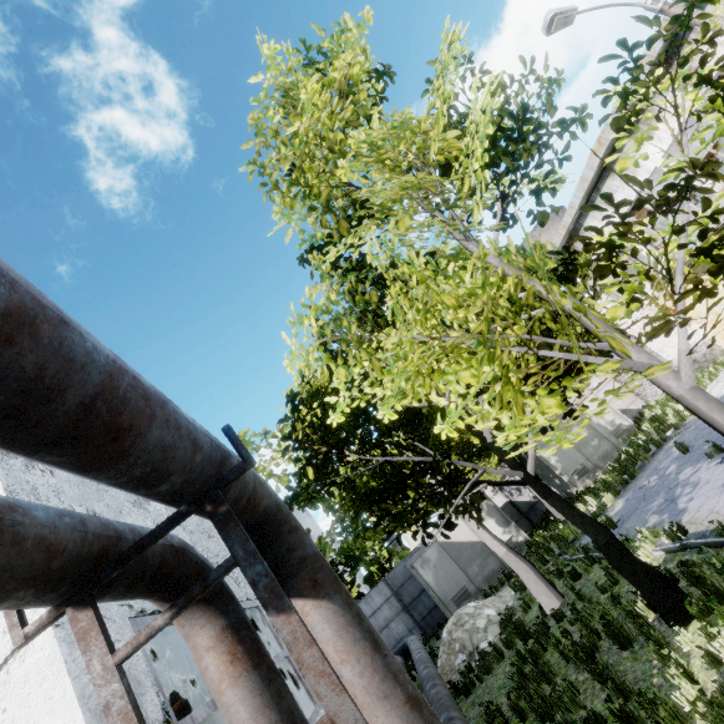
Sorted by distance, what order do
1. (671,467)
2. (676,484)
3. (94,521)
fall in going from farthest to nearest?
(671,467), (676,484), (94,521)

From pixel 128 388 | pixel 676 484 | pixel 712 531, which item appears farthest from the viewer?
pixel 676 484

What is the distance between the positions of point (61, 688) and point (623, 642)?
28.5 feet

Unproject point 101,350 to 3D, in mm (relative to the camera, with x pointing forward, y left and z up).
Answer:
(1713, 1148, 50)

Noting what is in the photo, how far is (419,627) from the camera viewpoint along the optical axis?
21.6 meters

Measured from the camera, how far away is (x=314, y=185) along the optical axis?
509 centimetres

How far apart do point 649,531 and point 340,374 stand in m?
10.5

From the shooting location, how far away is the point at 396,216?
15.8ft

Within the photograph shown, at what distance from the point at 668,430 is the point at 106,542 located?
69.4 ft

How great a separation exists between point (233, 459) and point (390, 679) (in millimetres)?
2469

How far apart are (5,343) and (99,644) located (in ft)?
7.07

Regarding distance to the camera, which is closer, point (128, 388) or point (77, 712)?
point (128, 388)

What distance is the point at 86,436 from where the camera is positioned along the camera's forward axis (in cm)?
167

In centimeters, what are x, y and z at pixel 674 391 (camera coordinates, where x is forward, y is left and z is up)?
(405, -308, -29)

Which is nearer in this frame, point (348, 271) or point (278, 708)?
point (278, 708)

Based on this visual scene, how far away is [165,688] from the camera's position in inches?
701

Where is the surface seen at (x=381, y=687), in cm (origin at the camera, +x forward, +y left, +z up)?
(354, -17, -288)

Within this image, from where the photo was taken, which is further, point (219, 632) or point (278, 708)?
point (219, 632)

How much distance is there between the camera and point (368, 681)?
3.55 metres

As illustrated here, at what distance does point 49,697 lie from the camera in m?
3.24

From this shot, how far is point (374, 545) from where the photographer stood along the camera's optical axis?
31003 mm

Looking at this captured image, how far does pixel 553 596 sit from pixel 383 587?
1327cm

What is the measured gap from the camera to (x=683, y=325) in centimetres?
359
